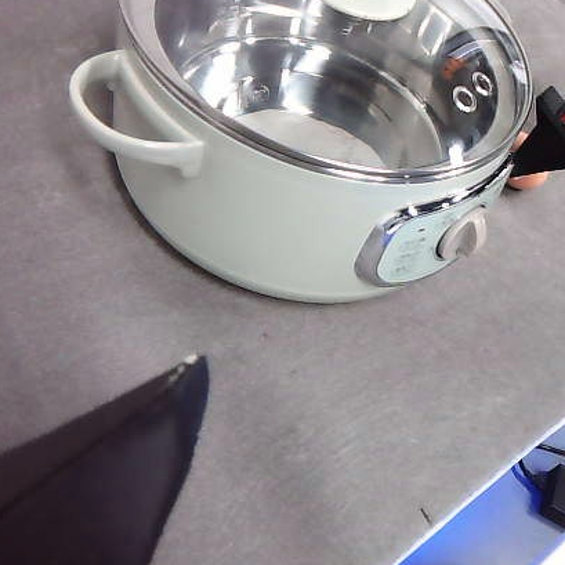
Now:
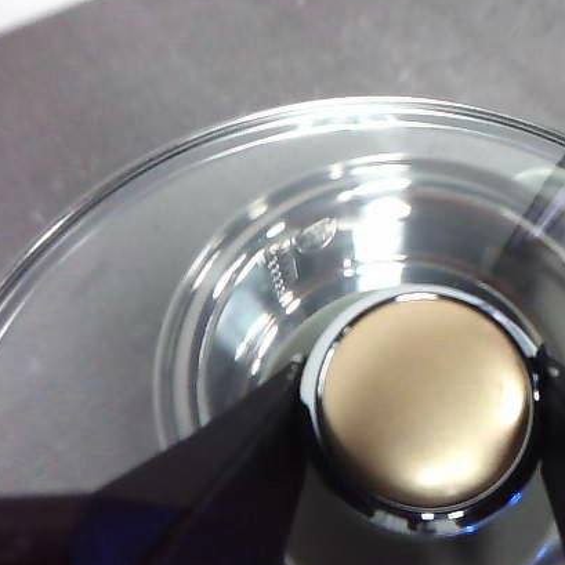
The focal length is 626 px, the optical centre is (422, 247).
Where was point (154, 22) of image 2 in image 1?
out of view
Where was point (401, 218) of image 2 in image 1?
out of view
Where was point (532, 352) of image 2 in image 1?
moved
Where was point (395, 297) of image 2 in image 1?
out of view
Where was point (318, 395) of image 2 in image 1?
moved
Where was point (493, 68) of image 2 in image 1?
out of view
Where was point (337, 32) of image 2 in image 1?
out of view
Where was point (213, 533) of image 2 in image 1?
on the gripper
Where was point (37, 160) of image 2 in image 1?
out of view
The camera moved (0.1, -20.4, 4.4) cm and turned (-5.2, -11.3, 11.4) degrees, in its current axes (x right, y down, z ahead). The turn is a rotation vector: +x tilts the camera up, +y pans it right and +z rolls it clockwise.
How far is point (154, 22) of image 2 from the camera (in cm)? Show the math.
In image 1: out of view, so can't triangulate
Depth ≈ 61.7 cm
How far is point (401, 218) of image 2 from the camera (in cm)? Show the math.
In image 1: out of view, so can't triangulate
Depth ≈ 20.1 cm
